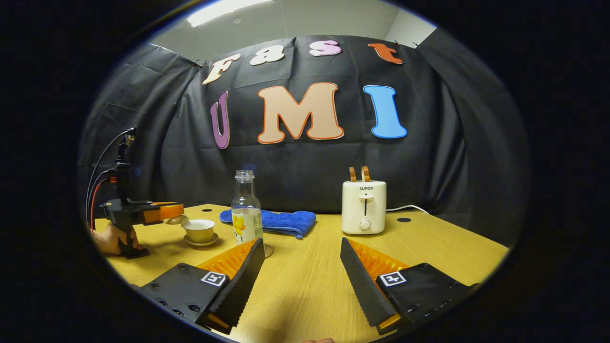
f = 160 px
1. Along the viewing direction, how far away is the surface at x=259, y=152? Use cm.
66.6 centimeters
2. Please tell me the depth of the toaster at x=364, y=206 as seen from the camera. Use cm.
37.2 centimeters
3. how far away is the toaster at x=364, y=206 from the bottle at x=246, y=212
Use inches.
11.3 inches
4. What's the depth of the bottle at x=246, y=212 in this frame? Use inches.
10.7 inches
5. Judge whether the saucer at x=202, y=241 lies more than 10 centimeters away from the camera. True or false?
true
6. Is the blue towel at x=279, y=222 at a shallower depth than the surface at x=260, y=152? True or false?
true
